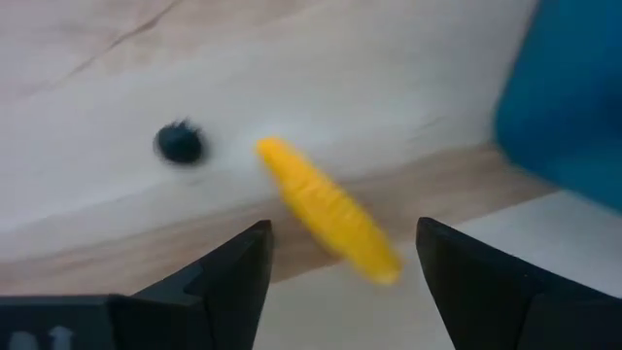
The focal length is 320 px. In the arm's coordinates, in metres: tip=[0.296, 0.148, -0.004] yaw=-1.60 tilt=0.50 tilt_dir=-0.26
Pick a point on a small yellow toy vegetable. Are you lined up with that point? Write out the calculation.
Small yellow toy vegetable: pixel (329, 208)
Where the gripper would land: (343, 233)
Gap right in the picture ≈ -0.006 m
Gap up in the picture ≈ 0.008 m
Picture right, in the arm's axes = (cos(yaw), sin(yaw)) = (cos(-1.60), sin(-1.60)) = (-0.029, -1.000)
Picture up, in the arm's axes = (-sin(yaw), cos(yaw)) = (1.000, -0.029)
Move = gap right · picture right + gap up · picture up = -0.006 · (-0.029, -1.000) + 0.008 · (1.000, -0.029) = (0.008, 0.006) m
New position = tip + move = (0.296, 0.148) + (0.008, 0.006) = (0.304, 0.154) m
Length of the move = √(0.008² + 0.006²) = 0.010 m
Lined up (within 0.02 m)? 0.010 < 0.02, so yes
